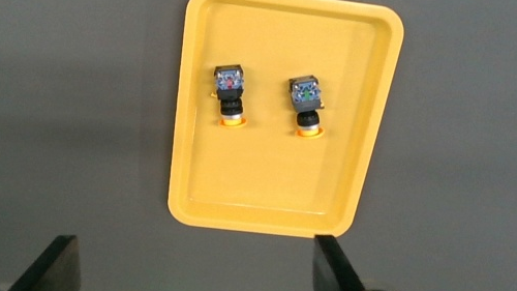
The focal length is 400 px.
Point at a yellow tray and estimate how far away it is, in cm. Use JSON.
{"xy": [259, 178], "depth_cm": 57.9}
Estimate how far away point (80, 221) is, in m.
0.60
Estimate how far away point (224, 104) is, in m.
0.51
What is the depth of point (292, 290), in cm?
64.7
